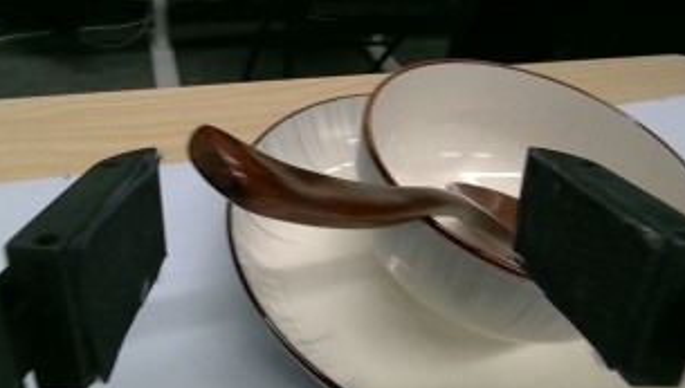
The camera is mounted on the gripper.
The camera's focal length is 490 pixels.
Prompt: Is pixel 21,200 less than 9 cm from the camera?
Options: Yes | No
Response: No

